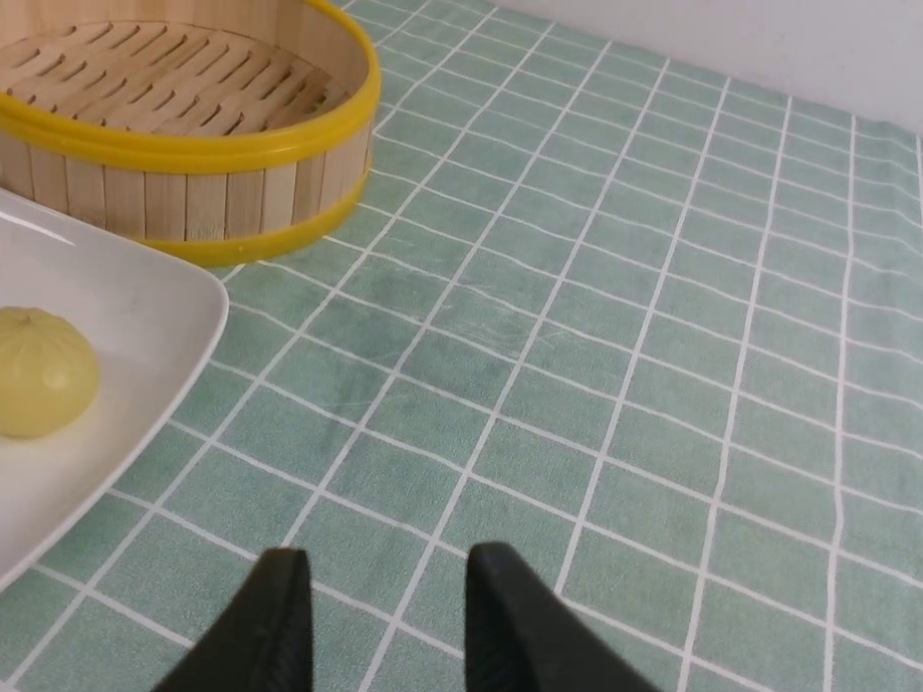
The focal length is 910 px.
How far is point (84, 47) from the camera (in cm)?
53.9
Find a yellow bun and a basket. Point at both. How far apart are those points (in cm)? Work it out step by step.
Yellow bun: at (19, 372), depth: about 32.4 cm
Basket: at (162, 186), depth: about 41.3 cm
Difference across the image: about 9.1 cm
Depth difference = 41.3 - 32.4 = 8.9 cm
Total distance = sqrt(difference across the image^2 + depth difference^2) = sqrt(9.1^2 + 8.9^2) = 12.7 cm
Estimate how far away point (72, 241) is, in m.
0.422
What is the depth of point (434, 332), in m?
0.434
